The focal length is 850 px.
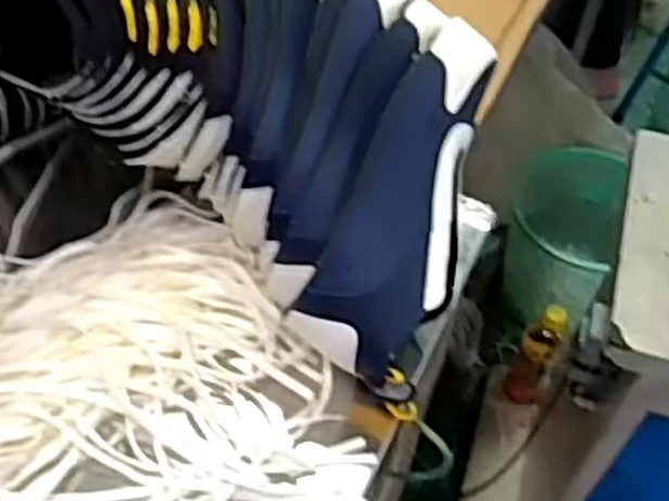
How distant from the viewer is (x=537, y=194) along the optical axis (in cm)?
164.8

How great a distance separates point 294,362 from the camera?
561 millimetres

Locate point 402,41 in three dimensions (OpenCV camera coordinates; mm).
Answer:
(43, -131, 536)

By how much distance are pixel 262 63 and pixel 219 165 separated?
0.075 metres

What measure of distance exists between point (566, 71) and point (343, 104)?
3.852 feet

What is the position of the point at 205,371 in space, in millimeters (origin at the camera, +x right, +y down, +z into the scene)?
(-83, 78, 547)

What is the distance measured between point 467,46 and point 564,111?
3.595ft

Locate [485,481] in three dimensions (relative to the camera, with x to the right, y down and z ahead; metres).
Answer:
(0.231, 0.352, 1.308)

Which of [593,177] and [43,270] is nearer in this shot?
[43,270]

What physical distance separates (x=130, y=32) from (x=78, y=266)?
0.169 m

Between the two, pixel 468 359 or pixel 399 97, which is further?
pixel 468 359

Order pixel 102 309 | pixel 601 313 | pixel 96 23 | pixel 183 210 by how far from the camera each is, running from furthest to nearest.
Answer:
1. pixel 601 313
2. pixel 183 210
3. pixel 102 309
4. pixel 96 23

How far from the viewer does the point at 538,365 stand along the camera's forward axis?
1.310 meters

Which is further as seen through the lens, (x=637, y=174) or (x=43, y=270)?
(x=637, y=174)

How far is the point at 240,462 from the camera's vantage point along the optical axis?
1.668ft

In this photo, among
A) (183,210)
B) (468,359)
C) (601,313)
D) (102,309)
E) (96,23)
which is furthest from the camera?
(468,359)

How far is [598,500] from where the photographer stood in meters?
0.927

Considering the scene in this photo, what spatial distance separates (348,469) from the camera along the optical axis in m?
0.541

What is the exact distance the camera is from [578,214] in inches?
63.40

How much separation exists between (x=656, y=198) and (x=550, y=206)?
0.799 m

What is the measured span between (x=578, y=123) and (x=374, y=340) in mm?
1190

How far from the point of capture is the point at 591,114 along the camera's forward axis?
1.553 m

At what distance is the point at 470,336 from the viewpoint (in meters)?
1.513
